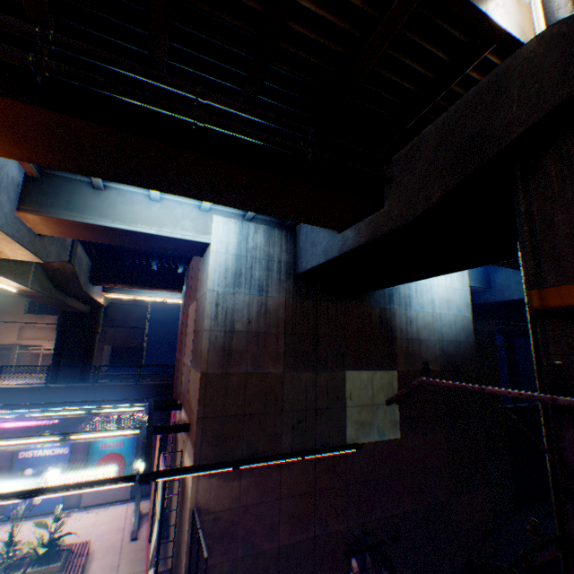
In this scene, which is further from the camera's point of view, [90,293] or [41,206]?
[90,293]

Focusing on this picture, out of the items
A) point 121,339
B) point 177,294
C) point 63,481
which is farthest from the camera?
point 121,339

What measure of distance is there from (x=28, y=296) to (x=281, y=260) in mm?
15424

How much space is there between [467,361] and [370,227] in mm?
12546

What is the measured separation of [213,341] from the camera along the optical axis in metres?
10.6

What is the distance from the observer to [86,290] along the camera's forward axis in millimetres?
18328

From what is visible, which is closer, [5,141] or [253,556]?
[5,141]

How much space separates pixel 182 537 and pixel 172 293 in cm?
1905

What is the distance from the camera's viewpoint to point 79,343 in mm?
26016

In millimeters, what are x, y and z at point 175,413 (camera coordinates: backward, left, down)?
(-17109, 6657, 7566)

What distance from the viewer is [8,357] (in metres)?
34.1

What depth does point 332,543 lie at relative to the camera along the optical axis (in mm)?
11141

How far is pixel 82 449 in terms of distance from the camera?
1778 centimetres

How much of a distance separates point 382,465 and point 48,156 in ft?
51.1

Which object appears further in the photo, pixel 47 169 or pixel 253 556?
pixel 253 556

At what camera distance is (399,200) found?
727cm

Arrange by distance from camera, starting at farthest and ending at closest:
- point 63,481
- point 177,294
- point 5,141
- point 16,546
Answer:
point 177,294 > point 63,481 > point 16,546 > point 5,141

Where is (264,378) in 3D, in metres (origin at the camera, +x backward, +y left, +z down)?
(-11.11, 0.89, 3.52)

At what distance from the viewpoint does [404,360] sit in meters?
14.2

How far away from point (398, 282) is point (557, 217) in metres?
5.86

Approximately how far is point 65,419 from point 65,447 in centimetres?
164

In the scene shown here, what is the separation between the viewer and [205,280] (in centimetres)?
1145

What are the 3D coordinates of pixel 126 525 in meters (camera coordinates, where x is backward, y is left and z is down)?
(-15.95, 8.94, 13.23)
